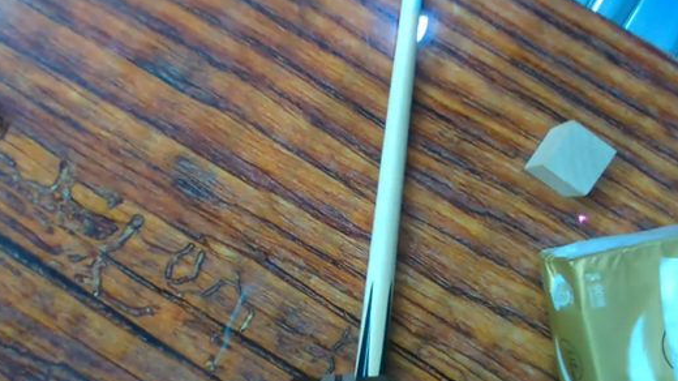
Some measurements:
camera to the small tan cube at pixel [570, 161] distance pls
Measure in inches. 12.7 in.
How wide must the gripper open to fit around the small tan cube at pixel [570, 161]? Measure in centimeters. 3.7 cm.
